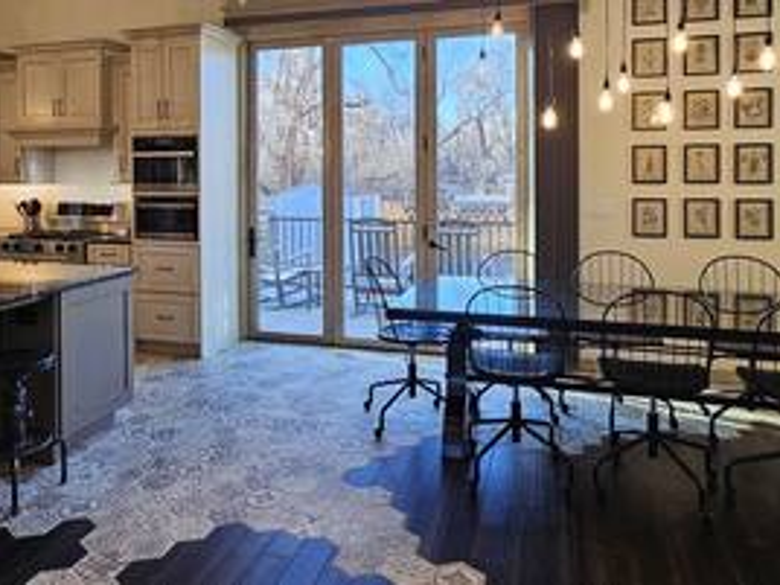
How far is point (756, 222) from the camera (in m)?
6.230
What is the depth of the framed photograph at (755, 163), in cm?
618.4
